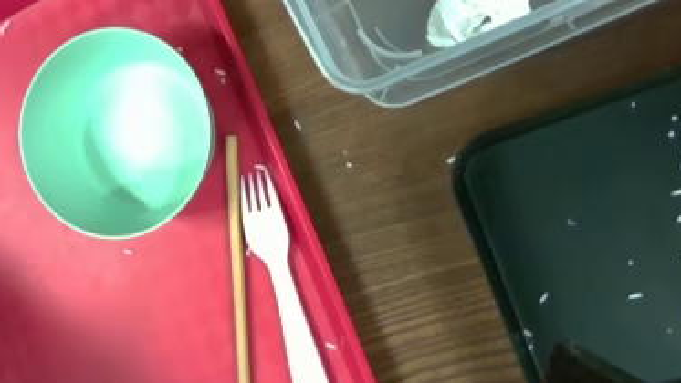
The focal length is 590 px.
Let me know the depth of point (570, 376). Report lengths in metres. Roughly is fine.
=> ~0.09 m.
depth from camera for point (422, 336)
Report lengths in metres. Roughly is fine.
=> ~0.36 m.
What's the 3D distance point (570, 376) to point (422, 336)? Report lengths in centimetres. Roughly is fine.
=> ~27 cm.
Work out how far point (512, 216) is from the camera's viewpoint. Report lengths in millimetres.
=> ~347 mm.
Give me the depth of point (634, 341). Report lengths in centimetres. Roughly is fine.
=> ~35 cm.
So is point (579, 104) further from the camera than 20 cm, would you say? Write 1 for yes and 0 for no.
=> 1
